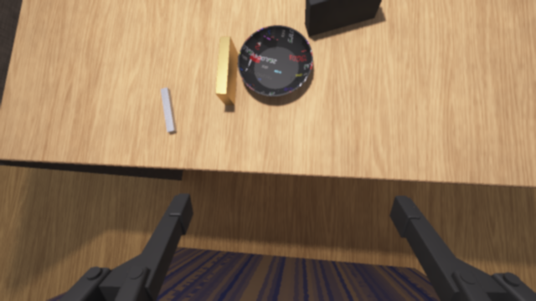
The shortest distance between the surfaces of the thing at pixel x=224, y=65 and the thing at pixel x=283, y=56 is 0.8 cm.
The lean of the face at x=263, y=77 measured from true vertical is 90 deg.
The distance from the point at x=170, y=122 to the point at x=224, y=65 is 13.9 cm.
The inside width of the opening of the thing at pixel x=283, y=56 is 11.9 cm.
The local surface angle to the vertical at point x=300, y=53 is 47 deg.
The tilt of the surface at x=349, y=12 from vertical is 0 deg.
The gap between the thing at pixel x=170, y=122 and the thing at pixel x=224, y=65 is 9.3 cm.
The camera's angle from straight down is 11 deg.
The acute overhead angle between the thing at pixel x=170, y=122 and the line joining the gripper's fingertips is 77 deg.
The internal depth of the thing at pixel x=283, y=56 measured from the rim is 2.8 cm.
